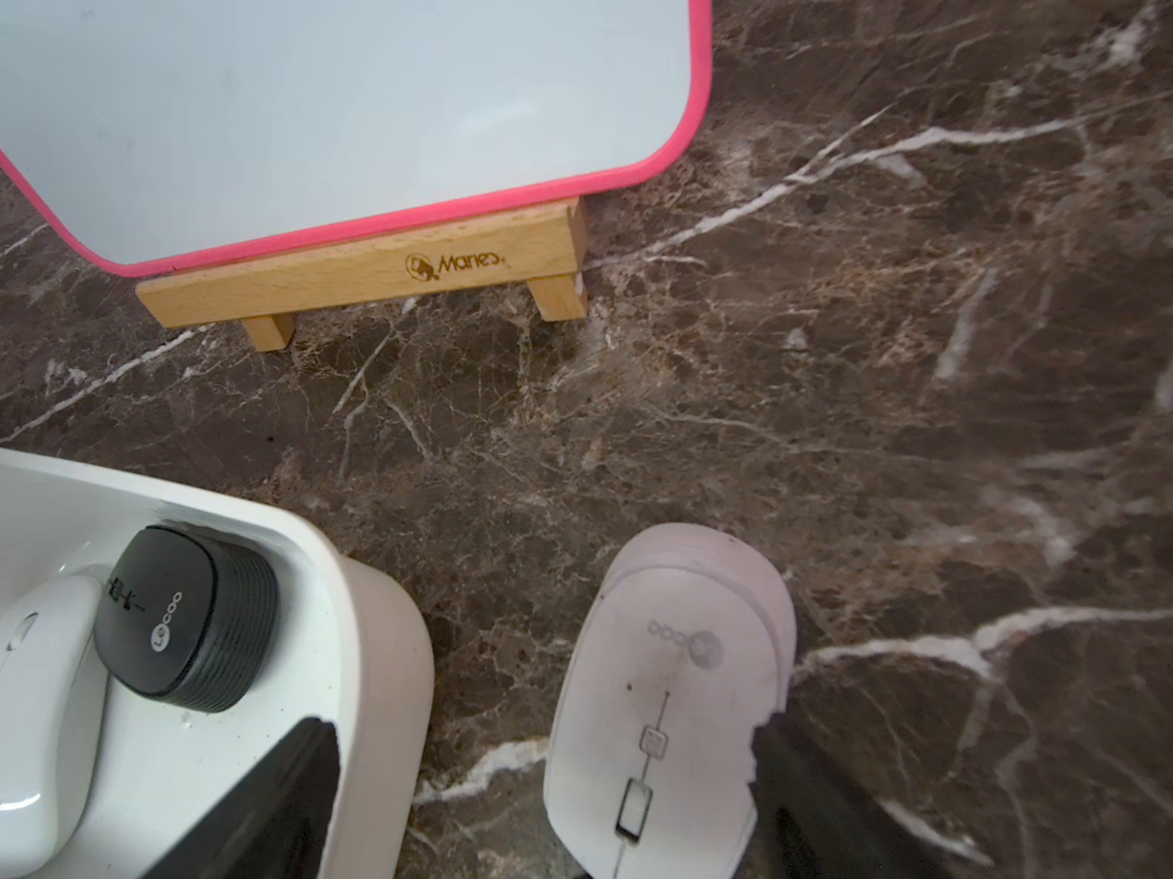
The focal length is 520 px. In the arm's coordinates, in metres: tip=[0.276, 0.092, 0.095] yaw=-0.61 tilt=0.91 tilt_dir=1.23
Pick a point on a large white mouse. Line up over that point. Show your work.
Large white mouse: pixel (683, 651)
Going straight down, the gripper lands at: (602, 728)
Gap right in the picture ≈ 0.024 m
Gap up in the picture ≈ 0.019 m
Picture right, in the arm's axes = (cos(yaw), sin(yaw)) = (cos(-0.61), sin(-0.61)) = (0.820, -0.573)
Picture up, in the arm's axes = (-sin(yaw), cos(yaw)) = (0.573, 0.820)
Move = gap right × picture right + gap up × picture up = 0.024 × (0.820, -0.573) + 0.019 × (0.573, 0.820) = (0.031, 0.002) m
New position = tip + move = (0.276, 0.092) + (0.031, 0.002) = (0.307, 0.094) m
Distance to move = √(0.031² + 0.002²) = 0.031 m
Lined up before the move (within 0.02 m)? 0.031 ≥ 0.02, so no
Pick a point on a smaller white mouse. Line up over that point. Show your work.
Smaller white mouse: pixel (20, 741)
Going straight down, the gripper lands at: (602, 728)
Gap right in the picture ≈ -0.232 m
Gap up in the picture ≈ -0.011 m
Picture right, in the arm's axes = (cos(yaw), sin(yaw)) = (cos(-0.61), sin(-0.61)) = (0.820, -0.573)
Picture up, in the arm's axes = (-sin(yaw), cos(yaw)) = (0.573, 0.820)
Move = gap right × picture right + gap up × picture up = -0.232 × (0.820, -0.573) + (-0.011) × (0.573, 0.820) = (-0.197, 0.124) m
New position = tip + move = (0.276, 0.092) + (-0.197, 0.124) = (0.079, 0.216) m
Distance to move = √((-0.197)² + 0.124²) = 0.233 m
Lined up before the move (within 0.02 m)? 0.233 ≥ 0.02, so no
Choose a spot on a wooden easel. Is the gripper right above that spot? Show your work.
Wooden easel: pixel (529, 243)
Going straight down, the gripper lands at: (602, 728)
Gap right in the picture ≈ -0.011 m
Gap up in the picture ≈ 0.134 m
Picture right, in the arm's axes = (cos(yaw), sin(yaw)) = (cos(-0.61), sin(-0.61)) = (0.820, -0.573)
Picture up, in the arm's axes = (-sin(yaw), cos(yaw)) = (0.573, 0.820)
Move = gap right × picture right + gap up × picture up = -0.011 × (0.820, -0.573) + 0.134 × (0.573, 0.820) = (0.068, 0.116) m
New position = tip + move = (0.276, 0.092) + (0.068, 0.116) = (0.344, 0.208) m
Distance to move = √(0.068² + 0.116²) = 0.134 m
Lined up (within 0.02 m)? 0.134 ≥ 0.02, so no
